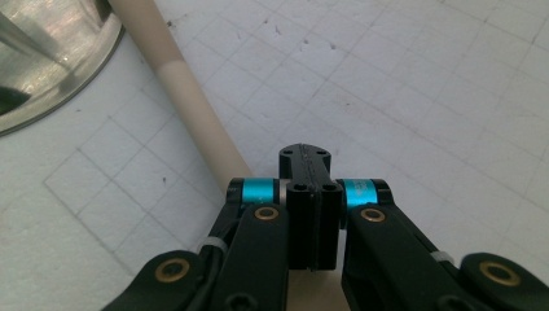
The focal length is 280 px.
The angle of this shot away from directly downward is 20 deg.
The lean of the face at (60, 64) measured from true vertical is 84 deg.
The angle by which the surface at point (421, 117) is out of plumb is 90 deg.
